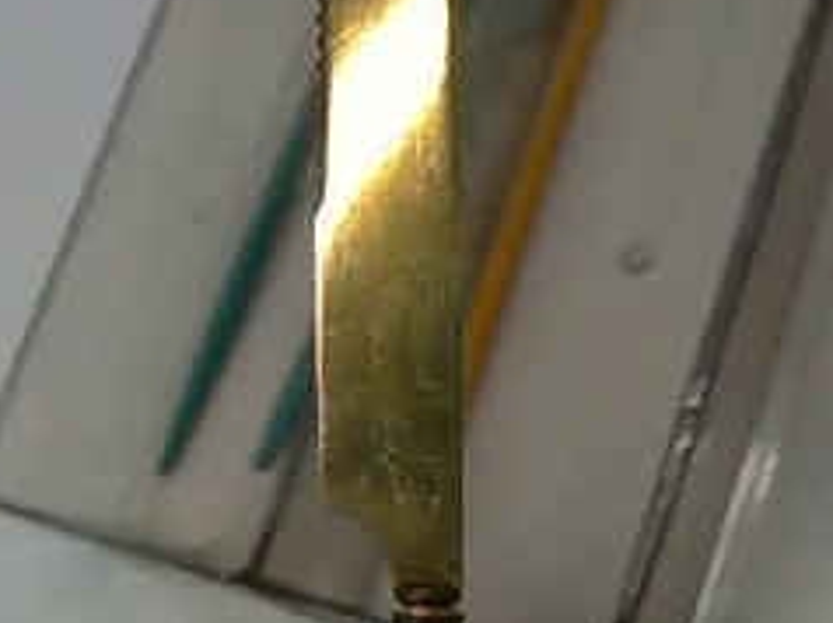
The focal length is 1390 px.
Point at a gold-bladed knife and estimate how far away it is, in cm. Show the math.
Location: (390, 267)
Opposite edges: (323, 143), (456, 143)
Size in the image = 456 - 323 = 133 px
Real size ≈ 1.3 cm
Depth = focal length · real size / size in the image = 1390 · 1.3 / 133 = 13.6 cm
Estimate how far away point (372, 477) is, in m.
0.138
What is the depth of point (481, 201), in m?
0.361
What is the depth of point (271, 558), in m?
0.355
